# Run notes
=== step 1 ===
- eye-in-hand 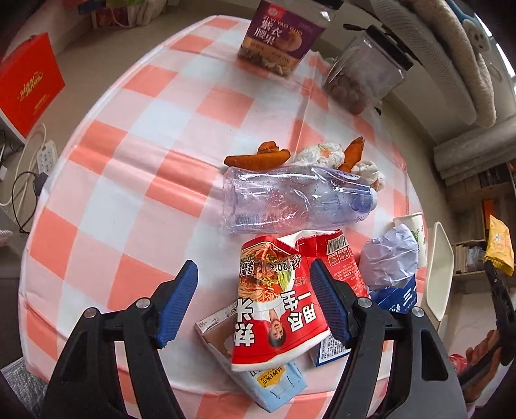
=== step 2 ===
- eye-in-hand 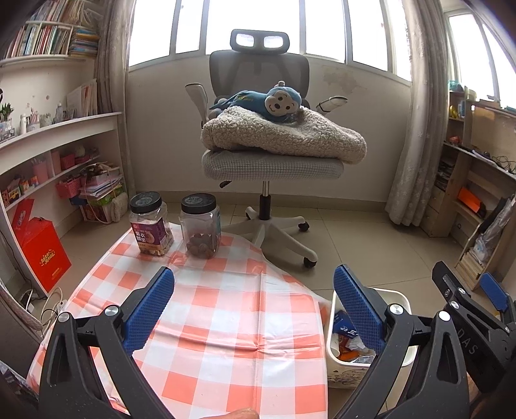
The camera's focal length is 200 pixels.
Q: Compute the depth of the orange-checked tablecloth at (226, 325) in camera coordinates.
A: Approximately 35.3 centimeters.
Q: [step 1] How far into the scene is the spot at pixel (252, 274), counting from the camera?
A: Approximately 12.6 centimeters.
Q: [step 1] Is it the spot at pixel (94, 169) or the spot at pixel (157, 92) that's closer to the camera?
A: The spot at pixel (94, 169).
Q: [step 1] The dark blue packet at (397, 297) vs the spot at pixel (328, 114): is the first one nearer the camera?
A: Yes.
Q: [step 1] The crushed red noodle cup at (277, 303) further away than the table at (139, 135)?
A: No.
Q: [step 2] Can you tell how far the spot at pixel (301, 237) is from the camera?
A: Approximately 109.5 centimeters.
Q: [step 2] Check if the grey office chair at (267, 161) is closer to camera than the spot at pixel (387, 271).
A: Yes.
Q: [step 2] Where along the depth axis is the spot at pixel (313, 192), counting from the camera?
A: Approximately 138.4 centimeters.
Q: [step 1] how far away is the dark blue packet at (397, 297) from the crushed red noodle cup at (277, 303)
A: Approximately 18.3 centimeters.
